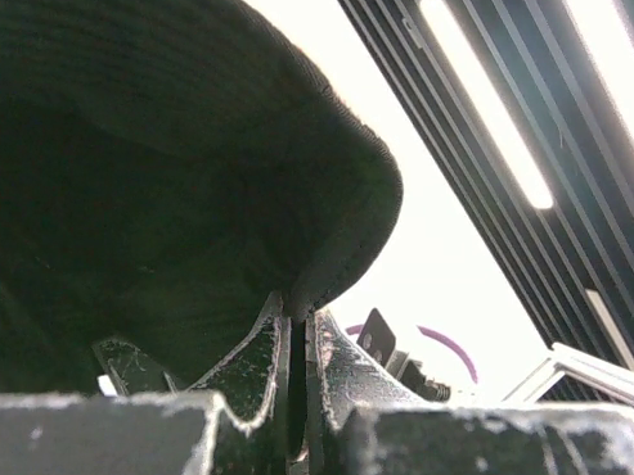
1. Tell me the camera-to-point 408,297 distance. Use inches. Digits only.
29.8
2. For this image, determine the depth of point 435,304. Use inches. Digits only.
30.5
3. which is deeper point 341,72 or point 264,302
point 341,72
